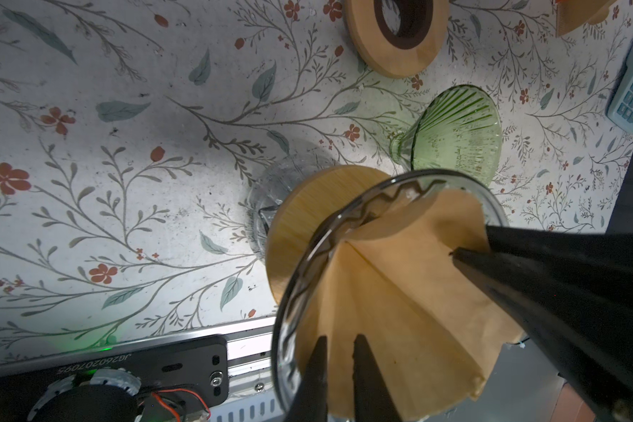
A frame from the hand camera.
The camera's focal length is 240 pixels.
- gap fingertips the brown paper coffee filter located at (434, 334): 5.9 centimetres
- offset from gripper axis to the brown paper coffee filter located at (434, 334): right 5.0 centimetres, then down 2.1 centimetres
